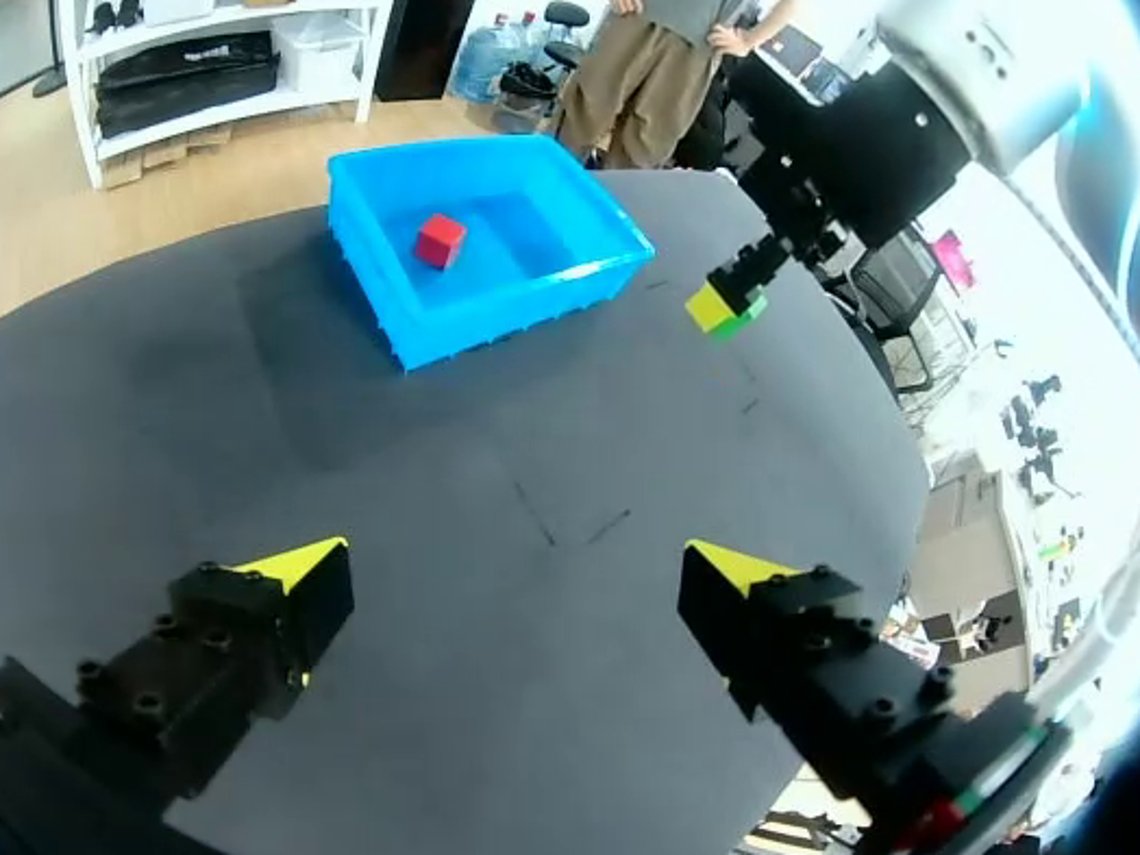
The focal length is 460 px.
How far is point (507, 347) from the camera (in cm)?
35.2
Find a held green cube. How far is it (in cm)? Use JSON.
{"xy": [723, 327], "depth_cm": 24.2}
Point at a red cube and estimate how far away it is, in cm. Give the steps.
Position in the image: (440, 240)
Opposite edges: (430, 267), (447, 215)
Size in pixels = √((447 − 430)² + (267 − 215)²) = 55 px
Physical size ≈ 4.4 cm
Distance from the camera = focal length × physical size ÷ size in pixels = 460 × 4.4 ÷ 55 = 36.8 cm
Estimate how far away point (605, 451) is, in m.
0.336
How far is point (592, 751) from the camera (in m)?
0.220
